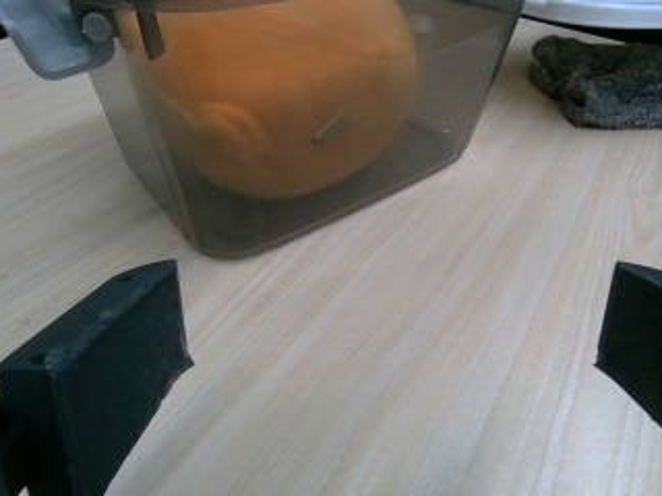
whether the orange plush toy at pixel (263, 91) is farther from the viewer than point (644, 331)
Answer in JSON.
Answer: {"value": true}
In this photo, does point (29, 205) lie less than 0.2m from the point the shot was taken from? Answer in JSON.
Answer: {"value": false}
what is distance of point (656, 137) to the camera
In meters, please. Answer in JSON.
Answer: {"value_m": 0.331}
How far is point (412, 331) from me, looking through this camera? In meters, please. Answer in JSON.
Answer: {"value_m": 0.198}
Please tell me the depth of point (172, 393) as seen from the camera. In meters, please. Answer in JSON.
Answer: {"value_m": 0.174}
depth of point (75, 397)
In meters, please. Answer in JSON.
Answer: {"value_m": 0.062}
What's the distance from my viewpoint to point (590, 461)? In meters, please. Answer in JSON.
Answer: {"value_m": 0.158}
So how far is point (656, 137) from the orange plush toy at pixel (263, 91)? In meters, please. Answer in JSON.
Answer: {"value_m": 0.320}
